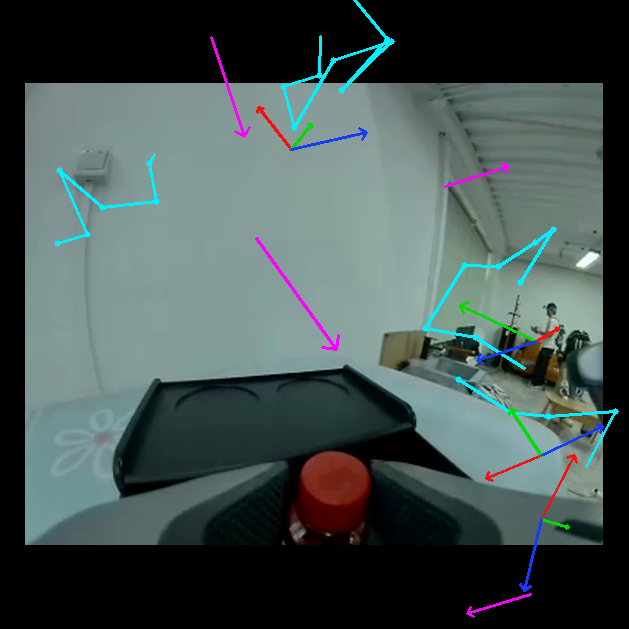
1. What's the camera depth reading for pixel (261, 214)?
0.69 m.
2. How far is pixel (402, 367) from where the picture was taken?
1.45 m.
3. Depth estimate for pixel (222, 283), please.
0.64 m.
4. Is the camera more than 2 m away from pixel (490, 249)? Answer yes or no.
Yes.
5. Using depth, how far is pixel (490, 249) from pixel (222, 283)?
4.75 m.
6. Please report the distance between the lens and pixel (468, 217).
2.59 m.
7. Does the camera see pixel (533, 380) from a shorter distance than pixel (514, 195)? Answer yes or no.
No.
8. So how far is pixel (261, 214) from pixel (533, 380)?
5.08 m.
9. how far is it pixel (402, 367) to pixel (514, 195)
2.91 m.
